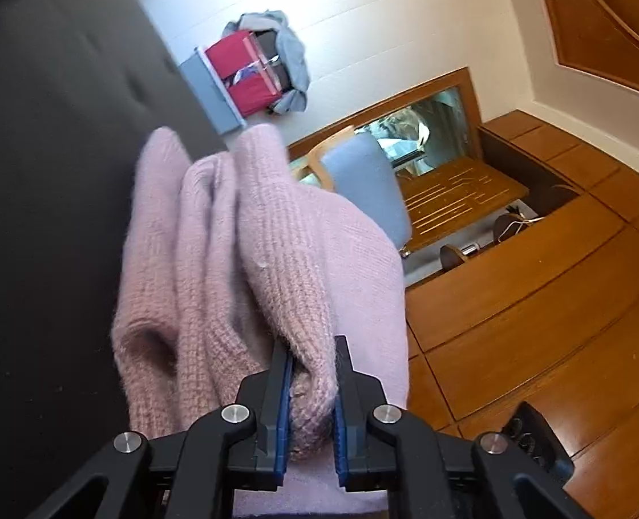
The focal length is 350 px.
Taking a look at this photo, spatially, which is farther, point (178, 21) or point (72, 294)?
point (178, 21)

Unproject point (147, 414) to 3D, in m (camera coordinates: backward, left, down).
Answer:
(-0.104, 0.060, 0.055)

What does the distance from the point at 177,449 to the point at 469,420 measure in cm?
147.3

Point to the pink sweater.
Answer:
[249,262]

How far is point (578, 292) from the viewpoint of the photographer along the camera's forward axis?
53.16 inches

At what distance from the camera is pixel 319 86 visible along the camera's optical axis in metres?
2.478

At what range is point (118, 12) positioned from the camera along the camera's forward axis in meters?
0.226

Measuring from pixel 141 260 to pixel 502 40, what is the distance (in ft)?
11.275

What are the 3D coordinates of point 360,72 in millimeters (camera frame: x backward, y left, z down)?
(-2468, -327, -1457)

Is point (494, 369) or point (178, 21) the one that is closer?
point (494, 369)

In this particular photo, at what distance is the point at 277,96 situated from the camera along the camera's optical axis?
2.006m

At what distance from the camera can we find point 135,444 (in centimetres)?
6.6

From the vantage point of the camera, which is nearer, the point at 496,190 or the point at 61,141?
the point at 61,141

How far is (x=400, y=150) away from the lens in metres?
3.254

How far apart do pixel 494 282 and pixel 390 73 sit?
1.854 metres

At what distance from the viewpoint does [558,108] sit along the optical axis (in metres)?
2.484

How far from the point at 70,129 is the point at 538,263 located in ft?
6.348

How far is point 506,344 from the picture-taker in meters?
1.391
